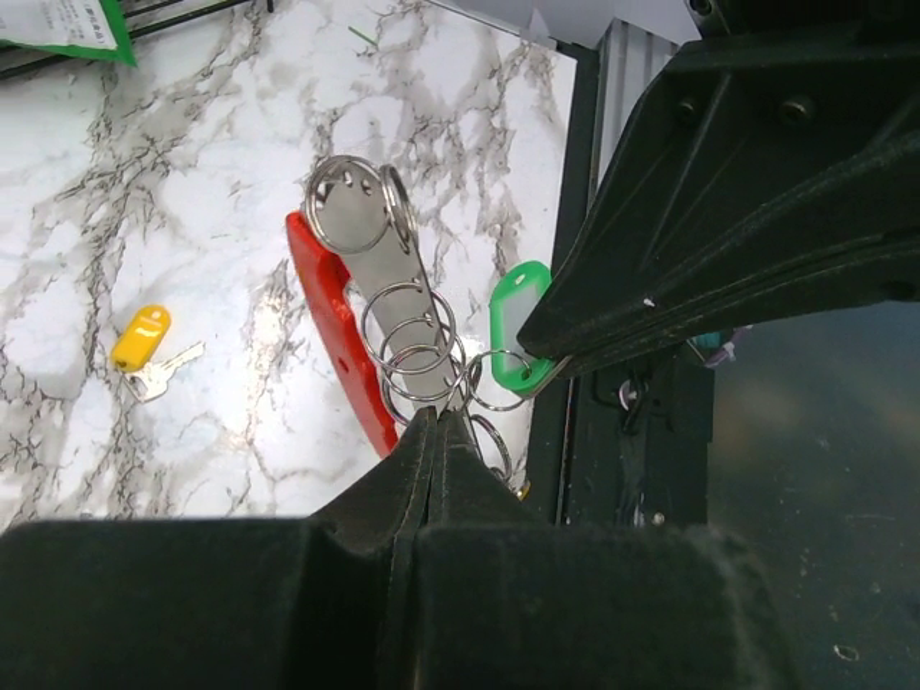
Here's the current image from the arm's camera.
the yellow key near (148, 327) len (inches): 1.9
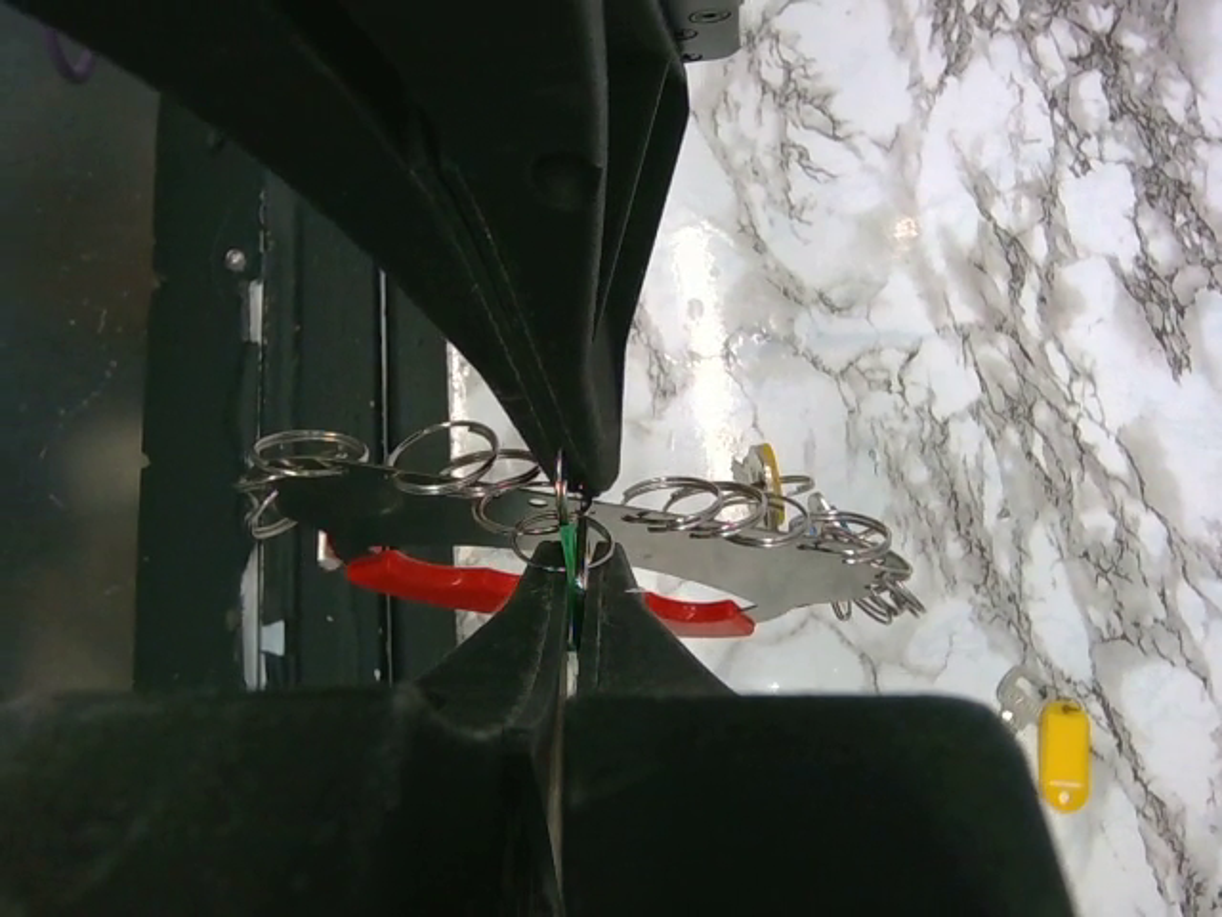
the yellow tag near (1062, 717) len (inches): 2.0
